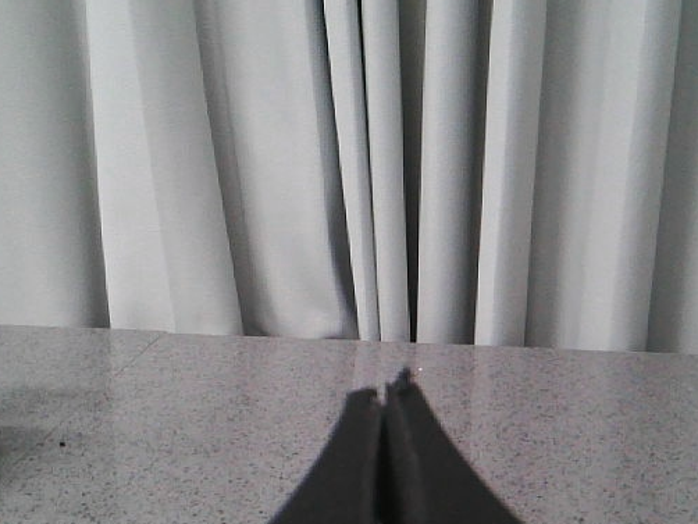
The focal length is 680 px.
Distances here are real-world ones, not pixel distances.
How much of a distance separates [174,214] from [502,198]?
305 millimetres

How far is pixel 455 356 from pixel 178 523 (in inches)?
12.33

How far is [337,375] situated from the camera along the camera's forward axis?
1.884 feet

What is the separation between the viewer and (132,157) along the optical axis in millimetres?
637

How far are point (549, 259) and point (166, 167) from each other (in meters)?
0.373

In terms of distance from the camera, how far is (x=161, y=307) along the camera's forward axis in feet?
2.208

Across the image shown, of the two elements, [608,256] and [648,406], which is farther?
[608,256]

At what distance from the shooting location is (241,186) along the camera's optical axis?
67.3 cm

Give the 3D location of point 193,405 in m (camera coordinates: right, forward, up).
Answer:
(-0.115, 0.520, -0.107)

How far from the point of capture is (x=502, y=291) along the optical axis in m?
0.646

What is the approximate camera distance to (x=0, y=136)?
64.8 cm

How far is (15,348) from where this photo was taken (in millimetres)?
627

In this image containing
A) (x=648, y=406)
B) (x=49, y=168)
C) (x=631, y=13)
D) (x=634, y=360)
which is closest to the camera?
(x=648, y=406)

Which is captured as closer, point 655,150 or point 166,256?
point 655,150

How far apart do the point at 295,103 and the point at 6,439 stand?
14.35 inches

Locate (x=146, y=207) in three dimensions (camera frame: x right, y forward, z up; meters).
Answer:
(-0.188, 0.647, 0.051)

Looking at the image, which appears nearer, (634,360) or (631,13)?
(631,13)

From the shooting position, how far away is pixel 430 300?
26.06 inches

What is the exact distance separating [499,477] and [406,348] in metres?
0.228

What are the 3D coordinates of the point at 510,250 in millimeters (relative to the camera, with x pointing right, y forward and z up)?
(154, 638, 11)

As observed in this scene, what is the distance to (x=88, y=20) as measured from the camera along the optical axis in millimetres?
622

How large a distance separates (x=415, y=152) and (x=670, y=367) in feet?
0.998

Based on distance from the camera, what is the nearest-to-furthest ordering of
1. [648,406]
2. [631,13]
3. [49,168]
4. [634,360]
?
[648,406] → [631,13] → [634,360] → [49,168]
